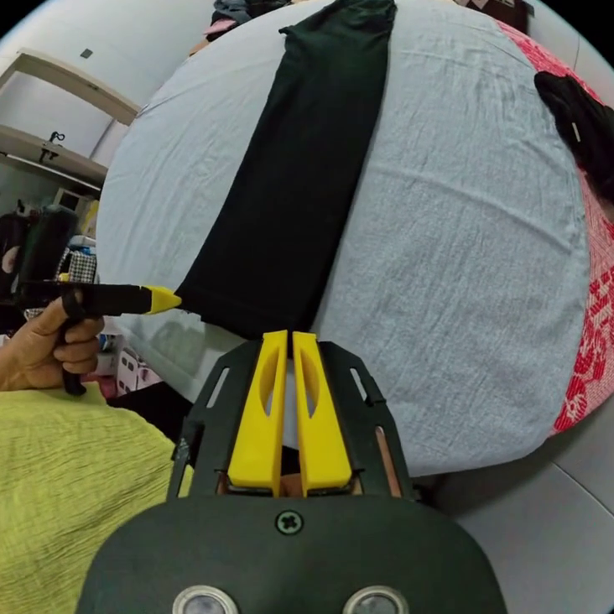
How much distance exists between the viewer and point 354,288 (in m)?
0.26

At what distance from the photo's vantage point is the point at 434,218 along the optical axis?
0.783 ft

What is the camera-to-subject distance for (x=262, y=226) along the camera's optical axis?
0.30 m

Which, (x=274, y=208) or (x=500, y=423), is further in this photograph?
(x=274, y=208)

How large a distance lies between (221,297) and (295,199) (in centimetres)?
16.0

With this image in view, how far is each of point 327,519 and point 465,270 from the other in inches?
10.26

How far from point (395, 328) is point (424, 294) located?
0.05 meters

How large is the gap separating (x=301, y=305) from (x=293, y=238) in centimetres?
8.4

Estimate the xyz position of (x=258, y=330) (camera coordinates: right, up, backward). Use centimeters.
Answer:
(-5.7, -2.7, -27.1)

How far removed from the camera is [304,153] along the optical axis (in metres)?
0.30

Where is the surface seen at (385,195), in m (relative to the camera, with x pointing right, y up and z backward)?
(0.093, 0.135, -0.260)

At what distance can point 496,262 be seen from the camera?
0.688 ft

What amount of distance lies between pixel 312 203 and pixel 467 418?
0.30 metres

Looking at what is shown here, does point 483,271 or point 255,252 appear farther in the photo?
point 255,252

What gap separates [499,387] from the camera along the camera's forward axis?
0.617 feet

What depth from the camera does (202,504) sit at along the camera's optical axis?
0.131ft

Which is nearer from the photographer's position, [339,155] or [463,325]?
[463,325]

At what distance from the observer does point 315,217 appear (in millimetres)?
276

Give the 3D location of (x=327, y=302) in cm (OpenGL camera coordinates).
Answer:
(2.3, 0.5, -26.1)

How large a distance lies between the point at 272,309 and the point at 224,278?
87 mm

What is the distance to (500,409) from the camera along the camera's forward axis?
0.18 m
